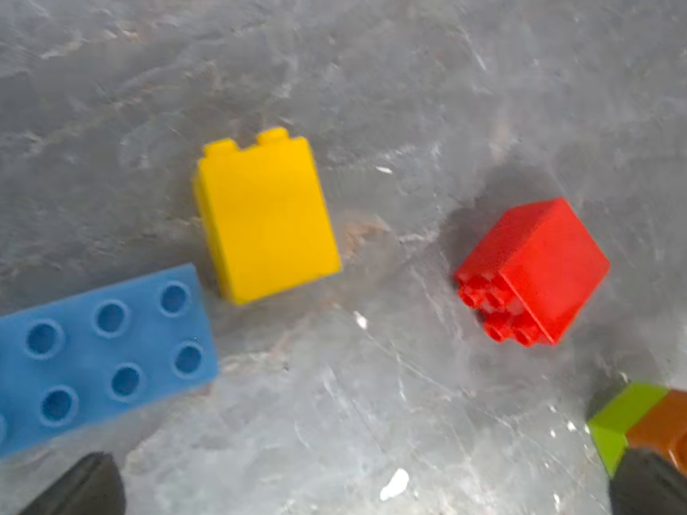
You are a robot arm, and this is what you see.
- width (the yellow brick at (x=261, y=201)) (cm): 3
